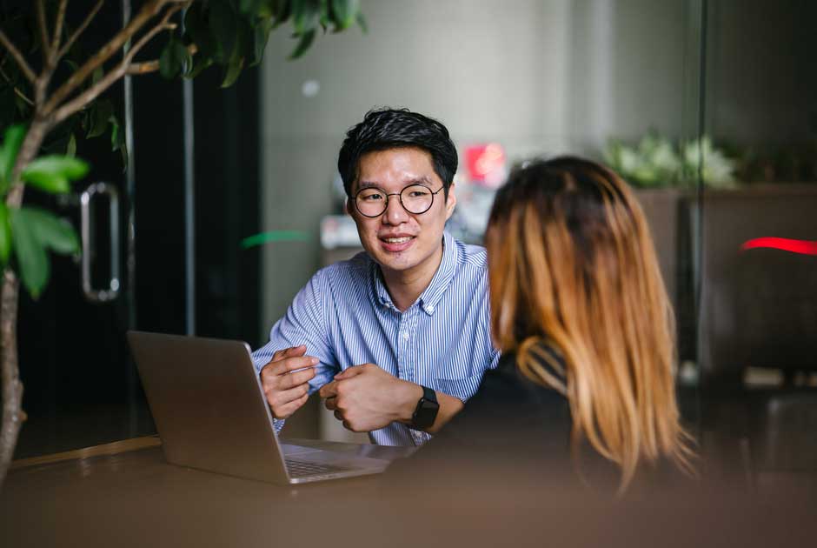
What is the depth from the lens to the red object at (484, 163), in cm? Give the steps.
Edge pixels: (487, 143), (488, 187)
Physical span across the line of sight ≈ 19.3 cm
Span in pixels = √((488 - 487)² + (187 - 143)²) = 44 px
Focal length ≈ 910 px
Distance from the camera = focal length × physical span / span in pixels = 910 × 19.3 / 44 = 399.2 cm
